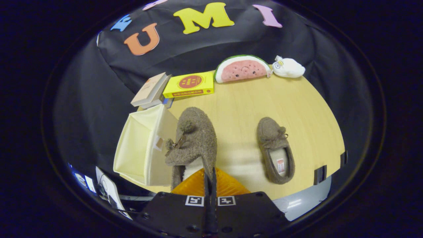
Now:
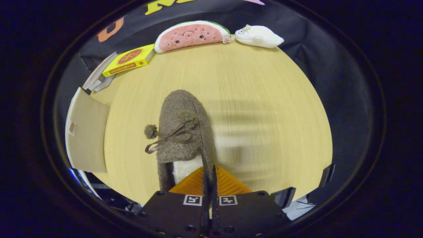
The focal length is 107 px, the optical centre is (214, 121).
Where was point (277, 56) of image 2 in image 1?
[303, 84]
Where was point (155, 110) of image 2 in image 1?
[245, 129]
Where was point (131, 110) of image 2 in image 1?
[220, 129]
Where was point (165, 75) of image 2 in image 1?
[241, 104]
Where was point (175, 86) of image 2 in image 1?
[254, 113]
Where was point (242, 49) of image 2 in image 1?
[279, 81]
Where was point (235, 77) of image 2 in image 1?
[286, 106]
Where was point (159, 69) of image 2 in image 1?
[231, 98]
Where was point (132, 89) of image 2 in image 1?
[211, 113]
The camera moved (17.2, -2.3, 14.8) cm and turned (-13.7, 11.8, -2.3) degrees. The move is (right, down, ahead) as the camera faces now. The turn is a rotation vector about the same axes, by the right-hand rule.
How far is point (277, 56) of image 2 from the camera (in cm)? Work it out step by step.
In image 1: (303, 84)
Lens distortion: too large to triangulate
Depth by eye ≈ 29.8 cm
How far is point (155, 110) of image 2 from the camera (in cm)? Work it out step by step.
In image 1: (245, 129)
Lens distortion: too large to triangulate
Depth by eye ≈ 22.1 cm
